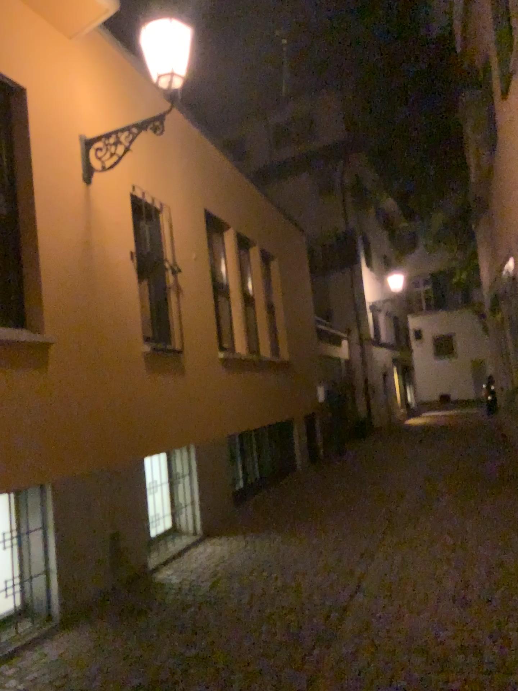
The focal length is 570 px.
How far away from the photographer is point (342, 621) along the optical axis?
12.1 feet

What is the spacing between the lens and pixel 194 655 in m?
3.49

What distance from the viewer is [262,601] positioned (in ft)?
13.1

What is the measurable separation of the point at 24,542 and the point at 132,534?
117 centimetres

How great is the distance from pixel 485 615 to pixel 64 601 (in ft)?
9.56

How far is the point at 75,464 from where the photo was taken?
4418 mm

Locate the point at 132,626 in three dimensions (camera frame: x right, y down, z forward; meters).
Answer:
(-0.85, 1.94, 3.82)

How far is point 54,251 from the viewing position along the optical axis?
455 cm

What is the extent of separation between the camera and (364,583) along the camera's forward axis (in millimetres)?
4367

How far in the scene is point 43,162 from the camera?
4.66 meters

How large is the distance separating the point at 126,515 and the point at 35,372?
1.59 m

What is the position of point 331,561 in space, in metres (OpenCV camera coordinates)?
(0.64, 1.93, 4.88)

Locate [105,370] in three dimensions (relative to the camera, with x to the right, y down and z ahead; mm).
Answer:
(-1320, 275, 4898)

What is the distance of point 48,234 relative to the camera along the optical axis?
4.54 meters

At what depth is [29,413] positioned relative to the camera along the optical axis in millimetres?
4066
